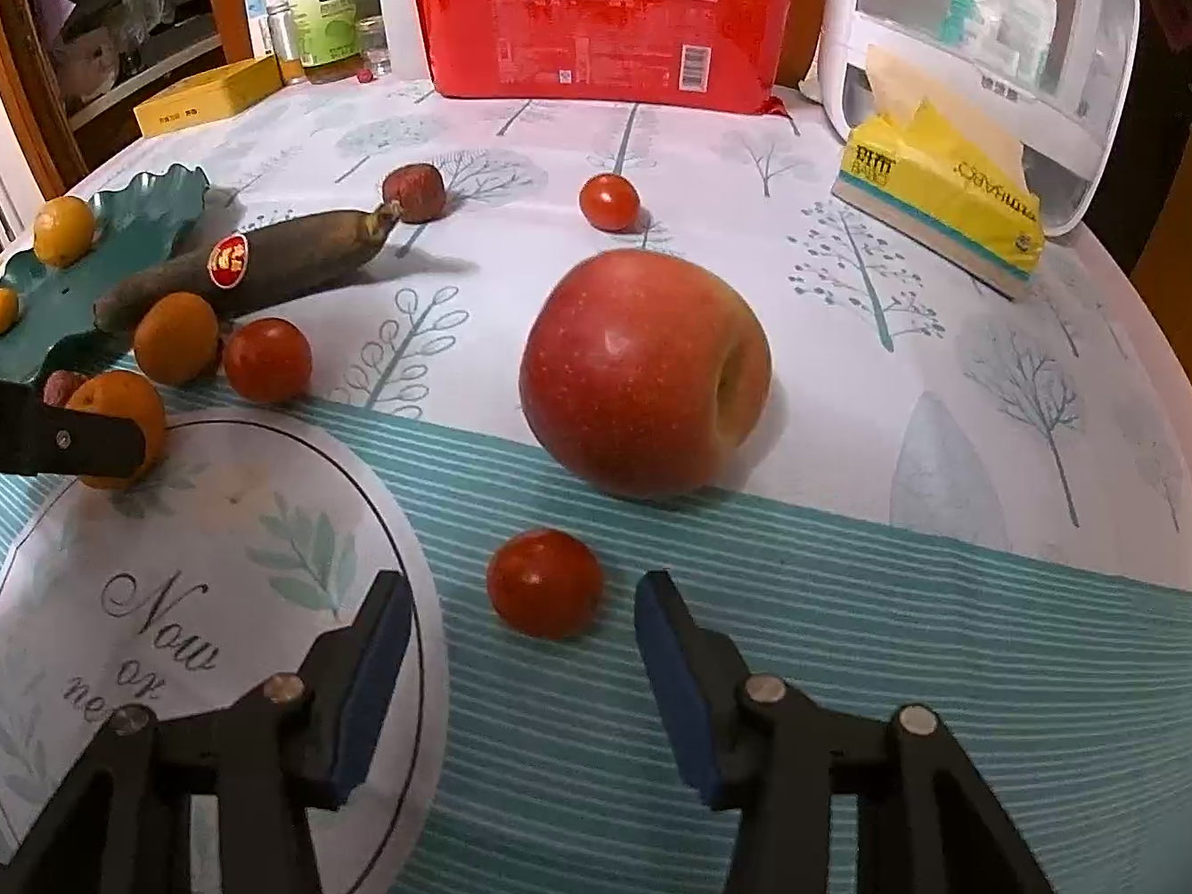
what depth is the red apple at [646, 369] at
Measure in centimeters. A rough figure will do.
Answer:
12 cm
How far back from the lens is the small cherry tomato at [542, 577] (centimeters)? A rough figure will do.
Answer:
12 cm
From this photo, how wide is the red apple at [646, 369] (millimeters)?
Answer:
62 mm
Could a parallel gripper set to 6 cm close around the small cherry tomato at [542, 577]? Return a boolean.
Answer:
true
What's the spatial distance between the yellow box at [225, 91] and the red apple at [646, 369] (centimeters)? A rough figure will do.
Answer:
59 cm
